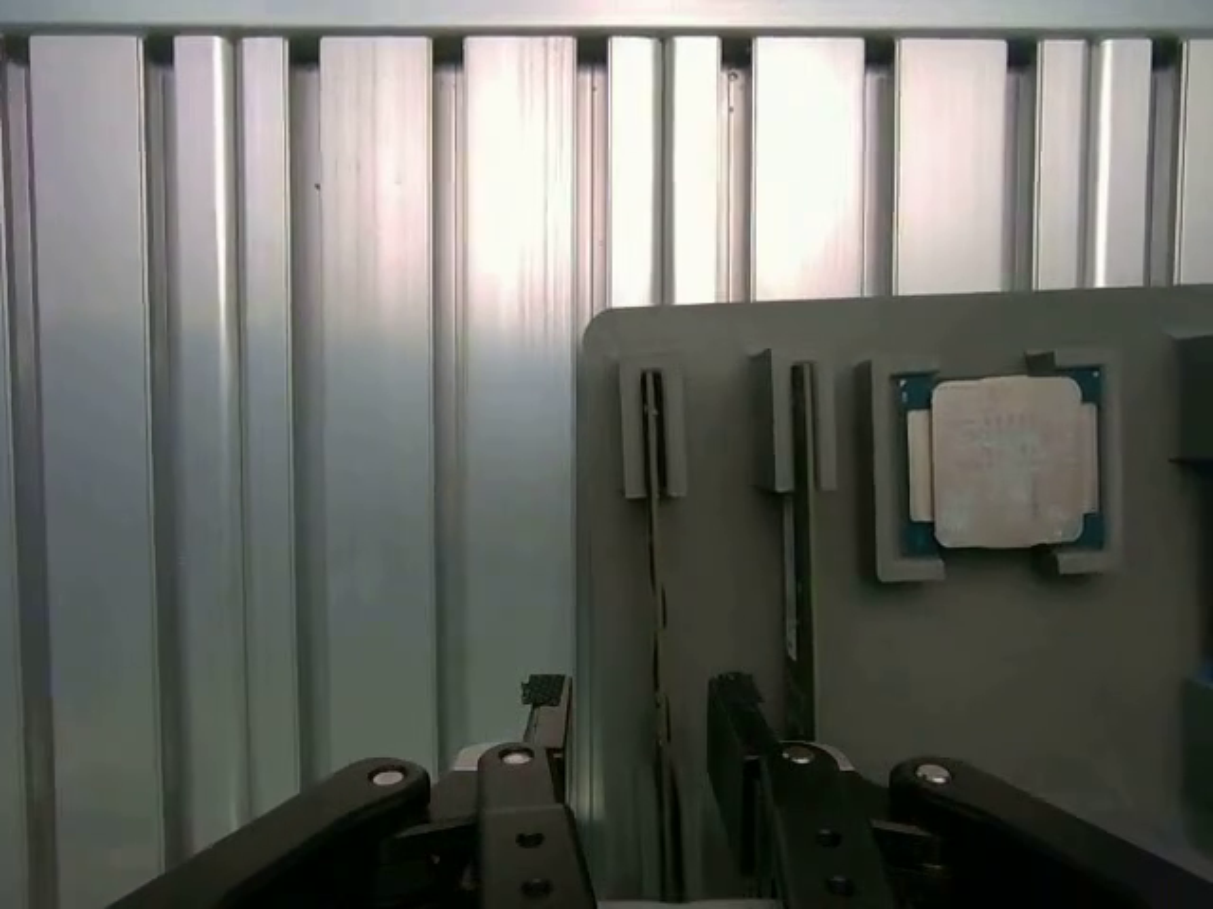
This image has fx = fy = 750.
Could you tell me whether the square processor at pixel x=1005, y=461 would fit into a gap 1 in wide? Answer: No
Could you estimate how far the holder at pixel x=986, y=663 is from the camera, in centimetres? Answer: About 20.1 cm
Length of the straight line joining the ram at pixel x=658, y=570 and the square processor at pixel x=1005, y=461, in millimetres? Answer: About 92 mm
